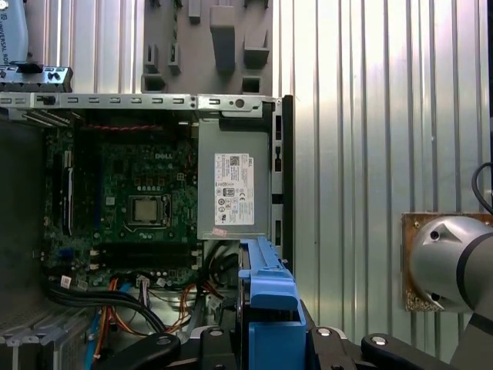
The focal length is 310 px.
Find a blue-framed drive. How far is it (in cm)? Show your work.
Pixel: (276, 342)
Edge pixels: (250, 306), (299, 301)
Size in pixels = √((299 - 250)² + (306 - 301)²) = 49 px
Actual size ≈ 1.9 cm
Depth = focal length × actual size / size in pixels = 310 × 1.9 / 49 = 12.0 cm
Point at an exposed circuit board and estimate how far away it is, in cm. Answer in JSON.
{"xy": [120, 210], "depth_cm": 46.2}
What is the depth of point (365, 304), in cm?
48.9
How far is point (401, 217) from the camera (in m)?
0.496
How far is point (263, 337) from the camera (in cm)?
11.0
